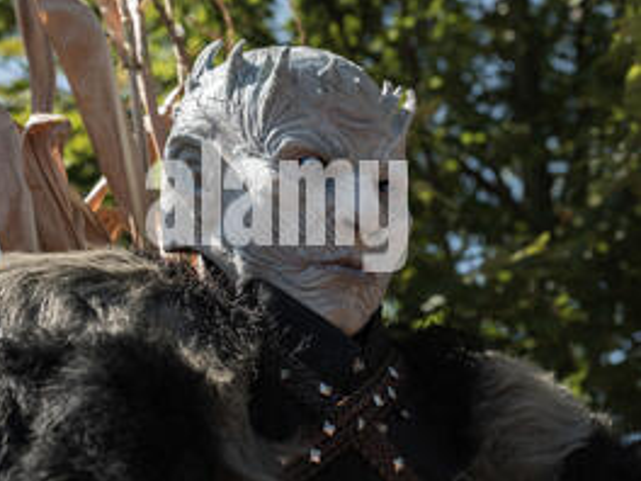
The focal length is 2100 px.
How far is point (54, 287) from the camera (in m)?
1.700
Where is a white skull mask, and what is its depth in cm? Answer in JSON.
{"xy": [304, 139], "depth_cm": 178.1}
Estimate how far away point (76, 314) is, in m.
1.668
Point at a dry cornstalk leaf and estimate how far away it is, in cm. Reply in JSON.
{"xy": [91, 86], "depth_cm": 218.1}
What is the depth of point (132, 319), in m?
1.653
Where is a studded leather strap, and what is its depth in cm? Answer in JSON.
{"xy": [399, 479], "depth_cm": 174.1}
